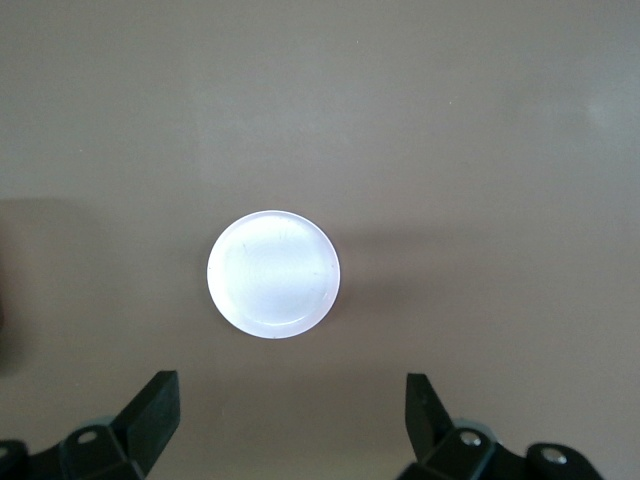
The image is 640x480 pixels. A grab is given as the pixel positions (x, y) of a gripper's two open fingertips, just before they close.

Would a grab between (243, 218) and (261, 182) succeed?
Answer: No

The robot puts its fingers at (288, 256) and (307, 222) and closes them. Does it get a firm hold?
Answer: No

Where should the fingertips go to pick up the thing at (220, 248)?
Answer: [[291, 305], [298, 343]]

